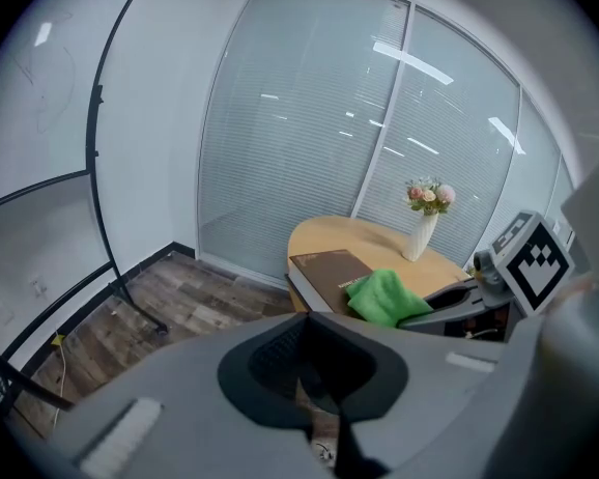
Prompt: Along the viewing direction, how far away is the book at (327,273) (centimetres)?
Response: 25.1cm

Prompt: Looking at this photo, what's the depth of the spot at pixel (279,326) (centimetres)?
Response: 8.8cm

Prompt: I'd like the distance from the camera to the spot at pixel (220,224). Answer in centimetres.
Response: 110.6cm

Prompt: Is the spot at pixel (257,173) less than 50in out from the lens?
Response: yes

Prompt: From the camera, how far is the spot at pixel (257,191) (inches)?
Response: 37.8in

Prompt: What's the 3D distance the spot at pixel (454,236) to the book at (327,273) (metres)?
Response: 1.190m

